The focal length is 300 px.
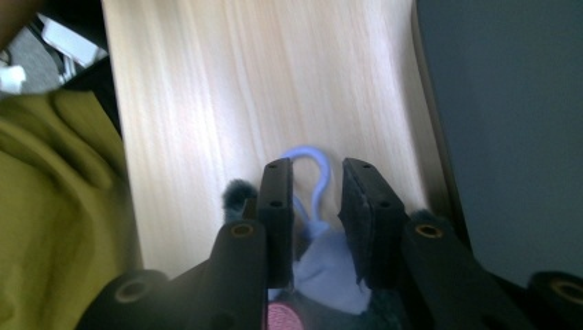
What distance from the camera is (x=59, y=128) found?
269 millimetres

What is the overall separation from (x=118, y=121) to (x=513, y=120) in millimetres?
294

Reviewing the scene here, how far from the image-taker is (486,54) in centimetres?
11.6

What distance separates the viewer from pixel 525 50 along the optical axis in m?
0.112

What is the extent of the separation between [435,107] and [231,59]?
9.9 centimetres

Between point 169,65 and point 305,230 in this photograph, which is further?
point 169,65

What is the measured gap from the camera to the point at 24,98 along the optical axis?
28.8 centimetres

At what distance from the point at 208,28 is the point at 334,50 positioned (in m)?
0.071

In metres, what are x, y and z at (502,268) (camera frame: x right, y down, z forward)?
(0.080, 0.039, 0.112)

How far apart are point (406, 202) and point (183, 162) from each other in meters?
0.114

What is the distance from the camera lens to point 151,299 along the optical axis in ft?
0.180

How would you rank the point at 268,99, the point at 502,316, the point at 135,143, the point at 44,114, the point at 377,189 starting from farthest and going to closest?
1. the point at 44,114
2. the point at 135,143
3. the point at 268,99
4. the point at 377,189
5. the point at 502,316

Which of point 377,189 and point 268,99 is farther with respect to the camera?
point 268,99

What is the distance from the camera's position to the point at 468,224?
11.5cm

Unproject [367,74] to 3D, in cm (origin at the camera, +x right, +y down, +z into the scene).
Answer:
(3.4, -4.0, 13.2)

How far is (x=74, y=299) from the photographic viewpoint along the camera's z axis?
0.227 metres

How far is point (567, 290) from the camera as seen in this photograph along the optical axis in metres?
0.055

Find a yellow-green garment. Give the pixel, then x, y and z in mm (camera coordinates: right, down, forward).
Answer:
(48, 206), at (-193, 34, 236)
